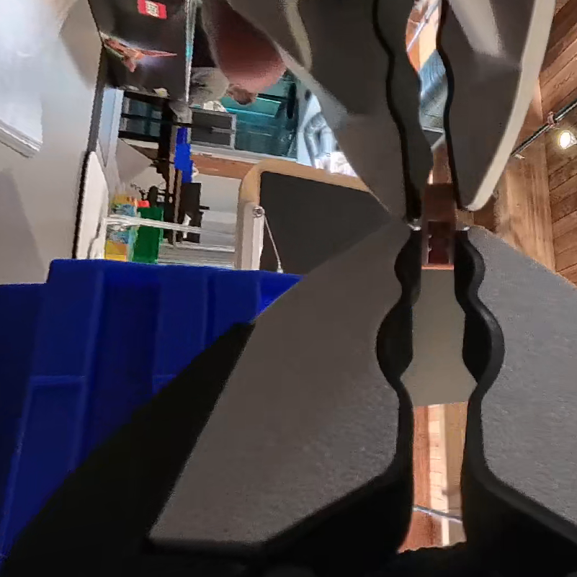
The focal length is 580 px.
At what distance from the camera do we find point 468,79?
0.128 m

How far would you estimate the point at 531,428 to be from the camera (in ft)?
0.238

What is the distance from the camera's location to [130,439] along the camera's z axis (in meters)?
0.084

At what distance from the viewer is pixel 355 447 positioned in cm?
7.5

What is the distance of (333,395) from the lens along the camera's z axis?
0.275 ft

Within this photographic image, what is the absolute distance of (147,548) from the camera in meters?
0.070
